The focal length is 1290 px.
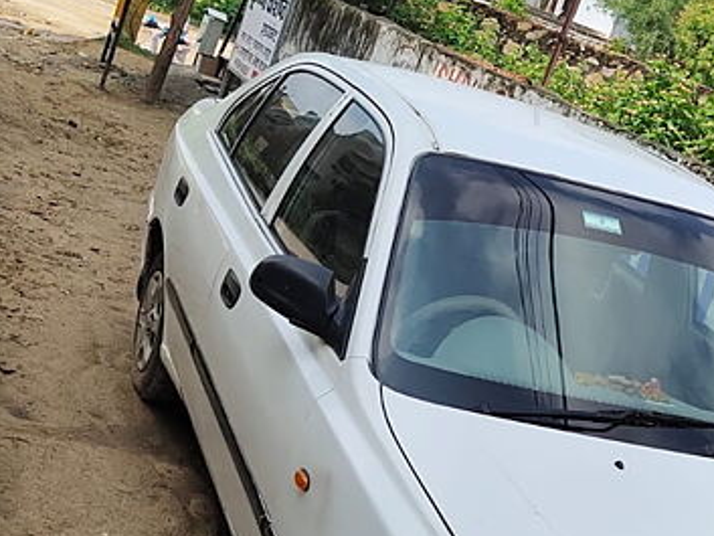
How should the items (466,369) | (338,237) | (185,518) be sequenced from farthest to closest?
(185,518) → (338,237) → (466,369)

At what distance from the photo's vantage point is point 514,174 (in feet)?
13.4

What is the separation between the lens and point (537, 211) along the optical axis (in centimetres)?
396

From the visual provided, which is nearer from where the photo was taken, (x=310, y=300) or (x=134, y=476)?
(x=310, y=300)

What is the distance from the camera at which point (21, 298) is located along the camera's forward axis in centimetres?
686

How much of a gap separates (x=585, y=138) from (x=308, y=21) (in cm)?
1216

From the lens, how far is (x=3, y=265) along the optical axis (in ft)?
23.9

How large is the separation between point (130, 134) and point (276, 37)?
173 centimetres

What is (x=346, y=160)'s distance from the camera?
4347 mm

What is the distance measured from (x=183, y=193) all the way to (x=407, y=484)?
284 centimetres

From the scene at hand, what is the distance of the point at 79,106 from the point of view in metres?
13.4

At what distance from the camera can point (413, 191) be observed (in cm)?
392

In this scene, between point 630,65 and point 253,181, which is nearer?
point 253,181

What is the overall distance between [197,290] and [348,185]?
937mm

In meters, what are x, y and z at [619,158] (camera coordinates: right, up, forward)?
(0.93, 0.39, 4.56)

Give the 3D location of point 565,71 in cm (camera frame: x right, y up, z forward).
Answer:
(195, 183, 1212)

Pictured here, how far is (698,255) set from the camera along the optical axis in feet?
13.5

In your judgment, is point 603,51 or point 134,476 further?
point 603,51

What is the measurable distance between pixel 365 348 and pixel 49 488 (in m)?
1.93

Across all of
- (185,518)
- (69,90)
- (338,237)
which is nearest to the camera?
(338,237)

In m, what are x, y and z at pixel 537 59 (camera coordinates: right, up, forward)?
(2.00, 2.31, 14.41)

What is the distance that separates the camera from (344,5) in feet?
50.8

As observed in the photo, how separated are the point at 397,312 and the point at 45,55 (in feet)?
43.4
